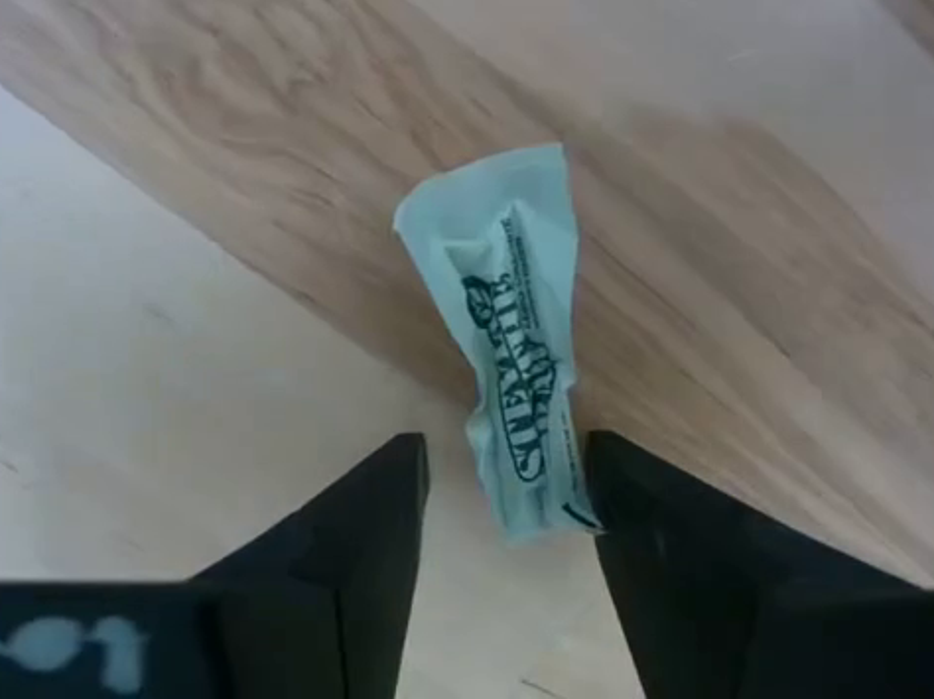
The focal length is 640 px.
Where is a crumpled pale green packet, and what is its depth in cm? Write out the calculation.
Location: (519, 335)
Edge pixels: (475, 163), (530, 537)
Size in pixels = √((530 − 475)² + (537 − 163)²) = 378 px
Real size ≈ 5.9 cm
Distance from the camera = focal length × real size ÷ size in pixels = 640 × 5.9 ÷ 378 = 10.0 cm
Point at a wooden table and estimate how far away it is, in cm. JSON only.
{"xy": [107, 325], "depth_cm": 9.9}
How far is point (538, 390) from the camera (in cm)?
9.8
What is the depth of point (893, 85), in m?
0.094
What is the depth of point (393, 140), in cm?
9.4
